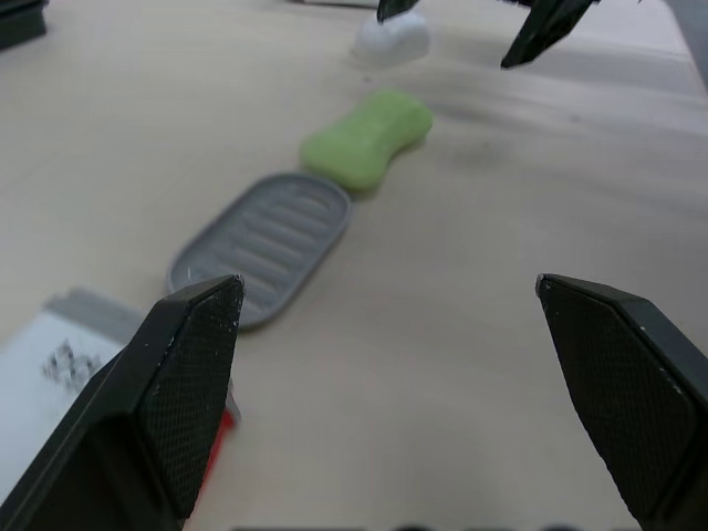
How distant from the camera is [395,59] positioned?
34.3 cm

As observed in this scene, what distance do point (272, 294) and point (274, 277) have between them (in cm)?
1.0

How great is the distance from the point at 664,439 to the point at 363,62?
0.349 m

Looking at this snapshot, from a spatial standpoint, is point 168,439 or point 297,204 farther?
point 297,204

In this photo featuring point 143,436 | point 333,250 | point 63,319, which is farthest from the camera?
point 333,250

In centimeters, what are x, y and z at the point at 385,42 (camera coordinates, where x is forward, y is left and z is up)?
(33.4, -2.4, 17.4)

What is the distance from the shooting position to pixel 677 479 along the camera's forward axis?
0.198 feet

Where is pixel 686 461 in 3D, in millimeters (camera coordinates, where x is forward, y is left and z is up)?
(59, -46, -27)

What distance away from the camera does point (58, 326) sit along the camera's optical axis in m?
0.143

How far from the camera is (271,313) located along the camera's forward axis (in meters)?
0.179

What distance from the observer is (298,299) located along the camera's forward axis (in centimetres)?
18.9

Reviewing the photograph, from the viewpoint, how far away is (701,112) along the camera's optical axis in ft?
1.017

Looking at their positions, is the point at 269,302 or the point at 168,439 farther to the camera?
the point at 269,302

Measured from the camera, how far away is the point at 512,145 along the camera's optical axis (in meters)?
0.274

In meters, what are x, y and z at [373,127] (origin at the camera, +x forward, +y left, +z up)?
(0.246, -0.010, 0.079)

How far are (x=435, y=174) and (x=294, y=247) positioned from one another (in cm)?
9.8

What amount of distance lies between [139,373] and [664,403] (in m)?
0.076

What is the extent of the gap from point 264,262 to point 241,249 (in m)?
0.015

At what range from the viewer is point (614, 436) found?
73 millimetres

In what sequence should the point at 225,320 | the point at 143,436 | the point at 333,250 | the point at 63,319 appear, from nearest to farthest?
the point at 143,436 → the point at 225,320 → the point at 63,319 → the point at 333,250

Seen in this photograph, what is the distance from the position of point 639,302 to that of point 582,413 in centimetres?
2.5

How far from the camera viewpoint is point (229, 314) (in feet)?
0.305
